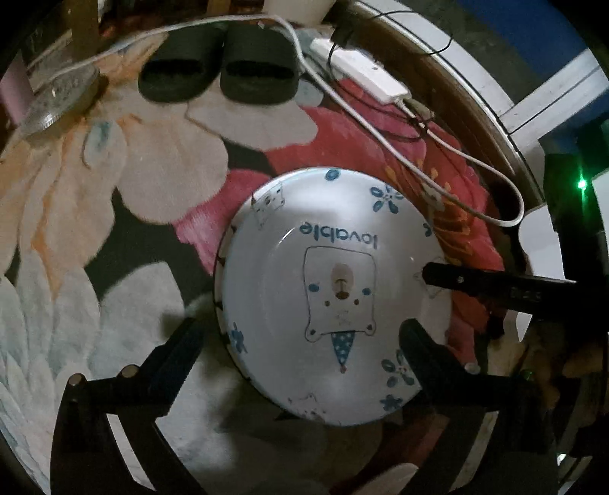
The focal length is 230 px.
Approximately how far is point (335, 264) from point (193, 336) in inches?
4.49

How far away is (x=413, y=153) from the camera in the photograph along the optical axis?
0.954 feet

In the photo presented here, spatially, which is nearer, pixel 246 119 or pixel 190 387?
pixel 190 387

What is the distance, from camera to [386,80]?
11.80 inches

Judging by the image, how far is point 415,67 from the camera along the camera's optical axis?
0.349m

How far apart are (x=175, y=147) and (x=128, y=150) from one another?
0.052m

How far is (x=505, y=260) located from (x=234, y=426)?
0.474m

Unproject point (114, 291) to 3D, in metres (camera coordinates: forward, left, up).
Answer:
(0.134, 0.144, -0.028)

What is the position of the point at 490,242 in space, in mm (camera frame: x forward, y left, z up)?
(309, -321, 21)

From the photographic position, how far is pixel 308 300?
16.3 centimetres

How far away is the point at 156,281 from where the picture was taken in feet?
0.487

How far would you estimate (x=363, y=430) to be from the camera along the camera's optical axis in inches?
6.05

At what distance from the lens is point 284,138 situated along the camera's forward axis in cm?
22.1

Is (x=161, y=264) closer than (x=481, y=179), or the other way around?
(x=161, y=264)

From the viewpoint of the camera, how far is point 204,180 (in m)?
0.182

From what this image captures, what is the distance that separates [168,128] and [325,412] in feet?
0.908

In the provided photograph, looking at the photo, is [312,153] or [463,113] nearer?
[312,153]

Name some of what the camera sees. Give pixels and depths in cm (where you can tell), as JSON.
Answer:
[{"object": "power strip", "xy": [357, 69], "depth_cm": 28.1}, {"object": "clear patterned dish", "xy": [57, 103]}, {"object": "carpet", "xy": [153, 171], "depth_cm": 16.8}, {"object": "white cable", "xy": [477, 161]}, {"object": "white plate", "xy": [335, 289], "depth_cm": 17.2}]
